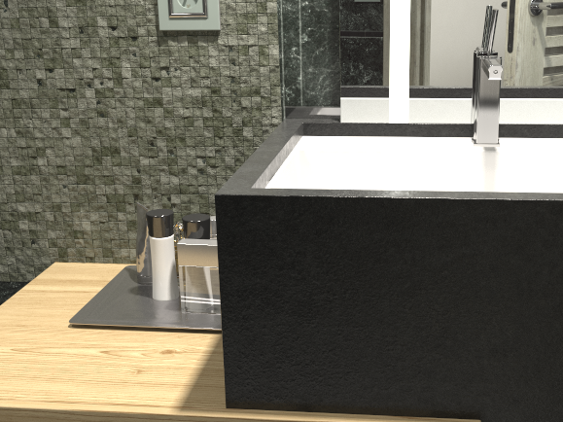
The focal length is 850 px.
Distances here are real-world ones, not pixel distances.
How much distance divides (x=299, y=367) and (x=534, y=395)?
1.08 ft

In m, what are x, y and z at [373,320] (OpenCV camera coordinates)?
(0.13, 0.15, 1.16)

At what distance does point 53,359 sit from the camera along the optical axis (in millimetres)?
1420

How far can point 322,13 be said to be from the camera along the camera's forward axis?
5.48 ft

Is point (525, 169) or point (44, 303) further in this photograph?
point (44, 303)

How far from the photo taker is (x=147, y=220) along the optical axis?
1.62m

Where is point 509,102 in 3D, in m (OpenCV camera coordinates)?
(0.44, -0.21, 1.61)

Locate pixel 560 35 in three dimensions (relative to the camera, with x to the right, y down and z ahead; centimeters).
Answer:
(52, -33, 157)

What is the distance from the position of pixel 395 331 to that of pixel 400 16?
694 mm

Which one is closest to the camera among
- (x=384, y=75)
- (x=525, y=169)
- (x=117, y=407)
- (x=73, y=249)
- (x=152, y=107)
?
(x=117, y=407)

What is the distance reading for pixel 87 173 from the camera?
72.3 inches

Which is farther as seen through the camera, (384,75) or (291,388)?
(384,75)

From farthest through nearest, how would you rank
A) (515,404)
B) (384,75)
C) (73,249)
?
(73,249) > (384,75) > (515,404)

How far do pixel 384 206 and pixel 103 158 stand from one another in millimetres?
875

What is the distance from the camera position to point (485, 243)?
1.11 metres

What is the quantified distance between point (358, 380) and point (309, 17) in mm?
788

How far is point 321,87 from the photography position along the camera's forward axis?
1.71m

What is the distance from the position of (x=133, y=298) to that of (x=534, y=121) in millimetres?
848

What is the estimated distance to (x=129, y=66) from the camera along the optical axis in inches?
69.3

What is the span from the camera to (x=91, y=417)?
1249 millimetres

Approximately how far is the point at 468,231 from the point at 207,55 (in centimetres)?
81

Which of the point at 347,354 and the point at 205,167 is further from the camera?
the point at 205,167

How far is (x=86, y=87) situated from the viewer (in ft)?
5.87
